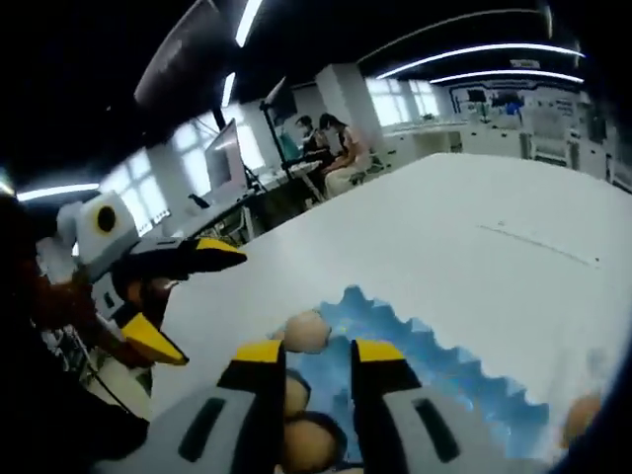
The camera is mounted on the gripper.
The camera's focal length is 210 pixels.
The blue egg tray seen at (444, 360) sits 11 cm from the camera.
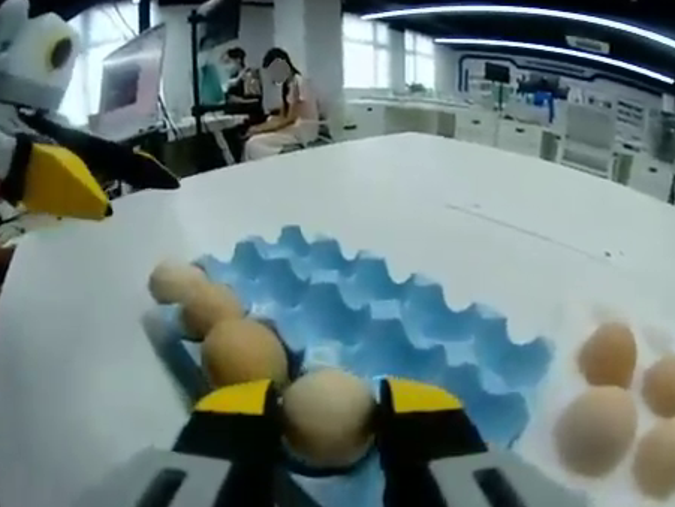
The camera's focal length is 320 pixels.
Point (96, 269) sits 27 cm from the camera.
